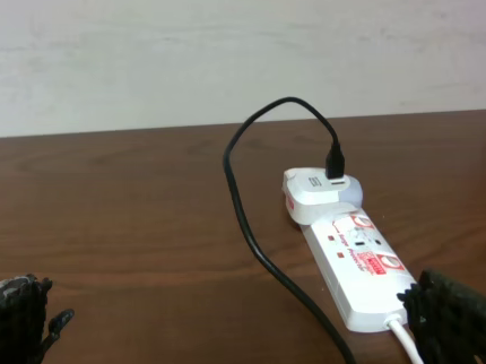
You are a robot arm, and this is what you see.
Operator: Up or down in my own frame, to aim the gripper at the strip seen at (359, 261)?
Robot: Down
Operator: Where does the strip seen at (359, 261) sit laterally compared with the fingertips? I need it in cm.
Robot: 11.4 cm to the right
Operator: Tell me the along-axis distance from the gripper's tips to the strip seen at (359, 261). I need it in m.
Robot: Roughly 0.175 m
